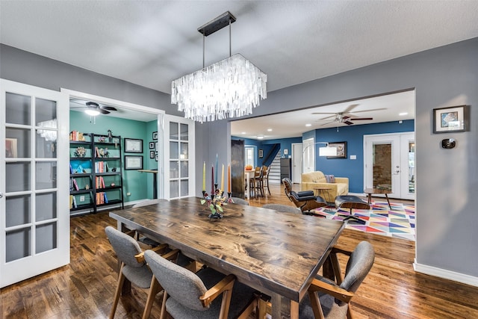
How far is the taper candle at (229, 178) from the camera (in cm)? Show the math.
Opposite edges: (229, 164), (229, 193)
Real size ≈ 25.0 cm
Apparent size = 193 − 164 = 29 px
Focal length ≈ 200 px
Distance = focal length × real size ÷ apparent size = 200 × 25.0 ÷ 29 = 172.4 cm
